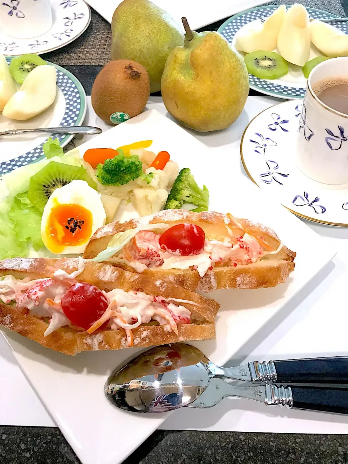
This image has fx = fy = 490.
Q1. how long is the thing, the kiwi slice near (54, 181)
(Unit: centimetres) A rough figure will do. Answer in JSON.
A1. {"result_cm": 5}

Q2. Of the kiwi slice near (54, 181) and the baguette sandwich near (195, 250), which lies nearer to the camera? Answer in JSON.
A2. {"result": "baguette sandwich"}

Q3. need width of the green pear near (204, 81)
(Unit: centimetres) A rough figure will do. Answer in JSON.
A3. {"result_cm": 10}

Q4. Width across the whole kiwi fruit, please. (Unit: centimetres) A rough figure will do. Answer in JSON.
A4. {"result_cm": 5}

Q5. How much is the width of the halved soft boiled egg in centimetres? A rough figure will do. Answer in JSON.
A5. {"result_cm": 4}

